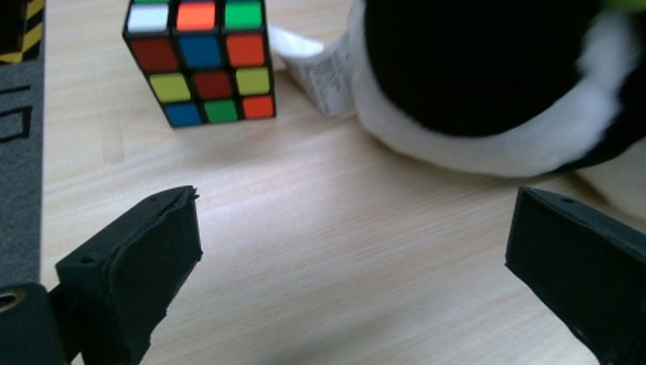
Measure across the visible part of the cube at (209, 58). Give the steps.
True size ≈ 5.5 cm
Edges: (137, 65), (269, 54)
Apparent size = √((269 - 137)² + (65 - 54)²) = 132 px
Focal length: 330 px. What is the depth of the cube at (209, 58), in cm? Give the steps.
Distance from the camera = focal length × true size / apparent size = 330 × 5.5 / 132 = 13.8 cm
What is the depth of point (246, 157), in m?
0.168
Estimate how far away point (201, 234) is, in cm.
14.8
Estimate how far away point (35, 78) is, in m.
1.046
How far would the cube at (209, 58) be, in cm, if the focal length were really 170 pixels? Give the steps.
Distance from the camera = focal length × true size / apparent size = 170 × 5.5 / 132 = 7.1 cm
